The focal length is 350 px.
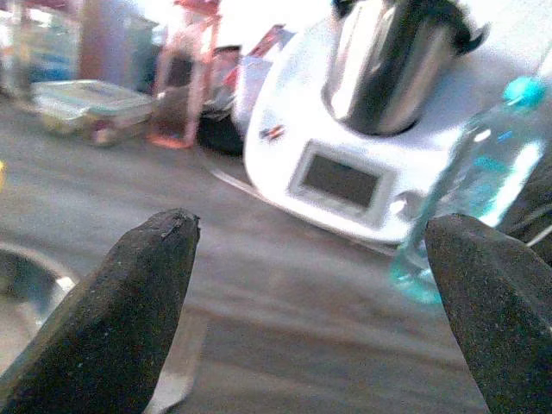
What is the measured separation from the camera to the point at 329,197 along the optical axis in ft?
1.377

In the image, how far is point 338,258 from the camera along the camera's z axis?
14.93 inches

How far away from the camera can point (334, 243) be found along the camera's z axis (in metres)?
0.407

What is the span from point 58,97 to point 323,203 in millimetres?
345

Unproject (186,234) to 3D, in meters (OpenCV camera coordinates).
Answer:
(-0.023, 0.008, 0.091)

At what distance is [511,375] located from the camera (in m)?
0.065

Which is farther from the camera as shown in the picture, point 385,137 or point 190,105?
point 190,105

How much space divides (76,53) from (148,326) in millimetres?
575

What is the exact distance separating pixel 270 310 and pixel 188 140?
36.1 centimetres

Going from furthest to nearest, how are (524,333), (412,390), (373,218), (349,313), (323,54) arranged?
(323,54)
(373,218)
(349,313)
(412,390)
(524,333)

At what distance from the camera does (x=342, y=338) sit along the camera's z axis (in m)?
0.266

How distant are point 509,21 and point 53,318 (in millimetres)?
604

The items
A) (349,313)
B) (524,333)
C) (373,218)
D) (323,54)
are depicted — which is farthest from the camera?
(323,54)

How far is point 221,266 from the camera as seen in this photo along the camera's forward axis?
30.1cm

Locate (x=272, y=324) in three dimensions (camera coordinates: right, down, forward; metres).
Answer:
(-0.003, 0.090, 0.255)

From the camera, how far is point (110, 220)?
307 millimetres

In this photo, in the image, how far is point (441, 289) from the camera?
9.5cm

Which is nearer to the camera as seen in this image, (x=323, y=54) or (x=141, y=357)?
(x=141, y=357)

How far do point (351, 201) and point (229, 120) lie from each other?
287 millimetres

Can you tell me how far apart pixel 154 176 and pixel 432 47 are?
1.182 feet

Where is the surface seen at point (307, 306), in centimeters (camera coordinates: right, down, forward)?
(2.6, 8.6, 28.7)

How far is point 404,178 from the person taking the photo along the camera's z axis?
426mm
